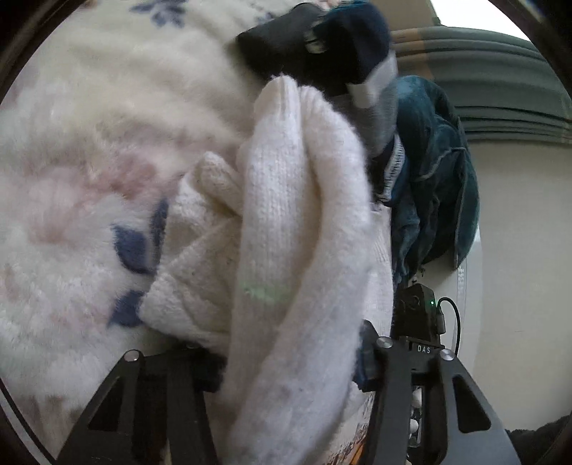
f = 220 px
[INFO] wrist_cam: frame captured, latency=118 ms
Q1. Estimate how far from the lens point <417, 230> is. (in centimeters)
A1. 53.8

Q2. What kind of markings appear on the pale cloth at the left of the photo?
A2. It has dark blue leaf-like shapes and soft pinkish blotches.

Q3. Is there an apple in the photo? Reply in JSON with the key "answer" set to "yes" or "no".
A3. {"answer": "no"}

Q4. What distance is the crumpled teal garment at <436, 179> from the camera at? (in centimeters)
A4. 47.9

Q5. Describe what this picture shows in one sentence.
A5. A wide-angle close-up shows a bunched-up, soft whitish fabric item at black gripper jaws, over a patterned cloth, with dark and teal fabrics behind it.

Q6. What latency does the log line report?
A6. 118 ms

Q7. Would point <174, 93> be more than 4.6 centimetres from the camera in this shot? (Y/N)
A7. Y

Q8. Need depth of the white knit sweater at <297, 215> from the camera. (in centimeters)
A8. 7.4

